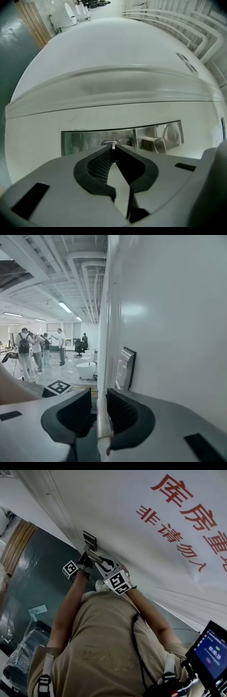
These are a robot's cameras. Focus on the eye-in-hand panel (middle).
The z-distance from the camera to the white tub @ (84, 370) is 2.467 m.
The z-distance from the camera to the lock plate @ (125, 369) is 0.181 m.
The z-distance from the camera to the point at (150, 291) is 0.106 m.
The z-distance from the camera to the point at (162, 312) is 0.091 m.
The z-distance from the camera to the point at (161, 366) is 0.092 m.
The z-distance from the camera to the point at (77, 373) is 2.819 m.
